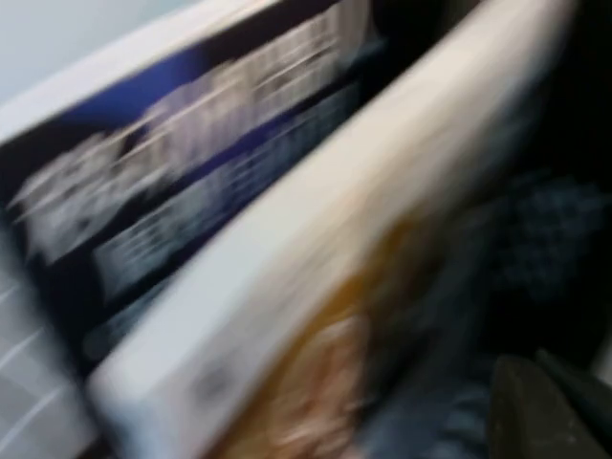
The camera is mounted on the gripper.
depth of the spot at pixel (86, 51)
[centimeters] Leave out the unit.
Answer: 44.6
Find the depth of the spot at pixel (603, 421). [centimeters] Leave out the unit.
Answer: 9.0
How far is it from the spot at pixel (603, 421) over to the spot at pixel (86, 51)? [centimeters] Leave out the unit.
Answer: 45.0
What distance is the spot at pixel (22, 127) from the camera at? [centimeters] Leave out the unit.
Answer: 15.6
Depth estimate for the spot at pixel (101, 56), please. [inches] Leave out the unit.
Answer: 6.7
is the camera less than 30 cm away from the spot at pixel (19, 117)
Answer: Yes.
